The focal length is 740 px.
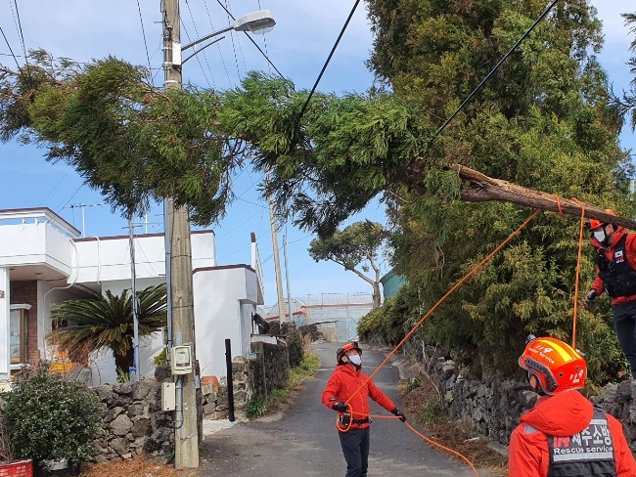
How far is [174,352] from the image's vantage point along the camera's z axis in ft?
37.7

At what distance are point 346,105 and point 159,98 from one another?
1800mm

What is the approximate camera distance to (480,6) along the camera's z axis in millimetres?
11116

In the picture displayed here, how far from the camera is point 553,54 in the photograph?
34.6 ft

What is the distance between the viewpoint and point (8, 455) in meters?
11.2

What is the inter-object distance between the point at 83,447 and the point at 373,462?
4.39m

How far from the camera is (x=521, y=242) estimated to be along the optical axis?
961cm

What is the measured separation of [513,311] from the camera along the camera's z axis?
9562mm

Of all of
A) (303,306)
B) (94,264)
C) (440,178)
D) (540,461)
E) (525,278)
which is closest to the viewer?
(540,461)

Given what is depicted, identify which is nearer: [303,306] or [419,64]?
[419,64]

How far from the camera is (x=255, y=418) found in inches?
671

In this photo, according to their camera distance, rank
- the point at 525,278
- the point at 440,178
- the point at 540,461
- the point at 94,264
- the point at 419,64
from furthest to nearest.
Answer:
the point at 94,264, the point at 419,64, the point at 525,278, the point at 440,178, the point at 540,461

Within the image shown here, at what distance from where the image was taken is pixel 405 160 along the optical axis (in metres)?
6.78

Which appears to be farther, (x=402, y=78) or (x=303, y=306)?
(x=303, y=306)

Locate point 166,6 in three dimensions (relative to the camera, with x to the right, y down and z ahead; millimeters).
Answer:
(-2485, -3826, 12376)

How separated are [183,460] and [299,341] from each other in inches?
799

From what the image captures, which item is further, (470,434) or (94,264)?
(94,264)

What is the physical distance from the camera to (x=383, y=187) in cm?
700

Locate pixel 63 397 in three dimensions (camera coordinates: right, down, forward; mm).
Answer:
(-3862, 2413, 11362)

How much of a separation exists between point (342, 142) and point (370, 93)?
0.75 m

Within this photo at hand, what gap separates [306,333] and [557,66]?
3136 cm

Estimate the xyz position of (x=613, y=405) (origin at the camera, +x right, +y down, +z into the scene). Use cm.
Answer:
(294, 166, 728)

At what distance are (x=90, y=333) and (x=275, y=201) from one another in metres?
11.6
